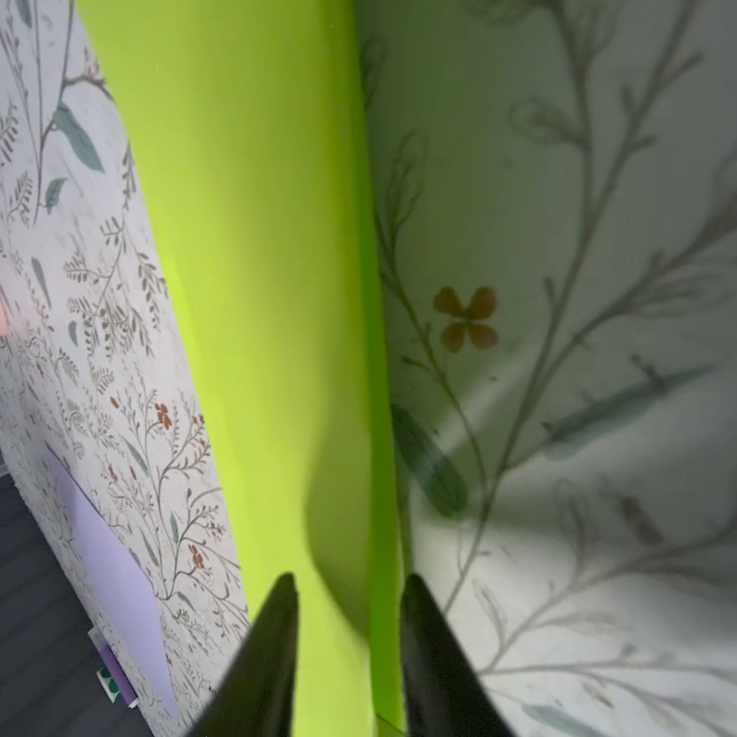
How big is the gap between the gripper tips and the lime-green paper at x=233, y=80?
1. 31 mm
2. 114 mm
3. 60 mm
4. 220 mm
2

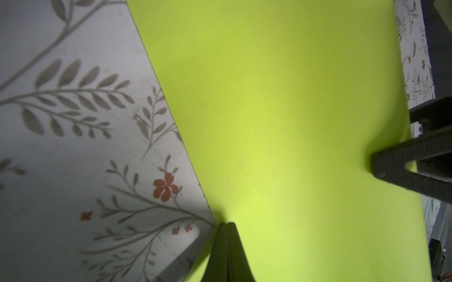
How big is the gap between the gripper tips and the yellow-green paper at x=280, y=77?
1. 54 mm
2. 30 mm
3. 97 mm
3

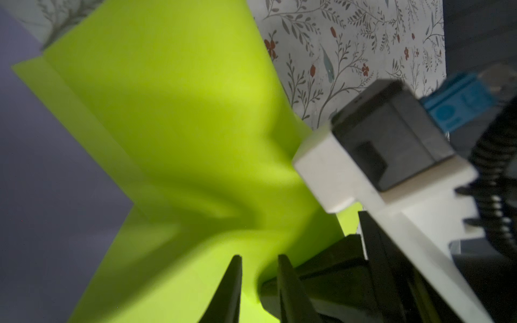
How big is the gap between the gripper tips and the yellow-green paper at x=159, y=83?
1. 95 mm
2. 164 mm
1

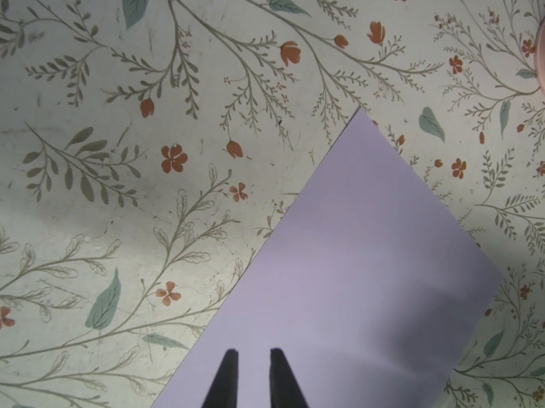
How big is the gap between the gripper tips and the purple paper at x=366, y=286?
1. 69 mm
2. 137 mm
2

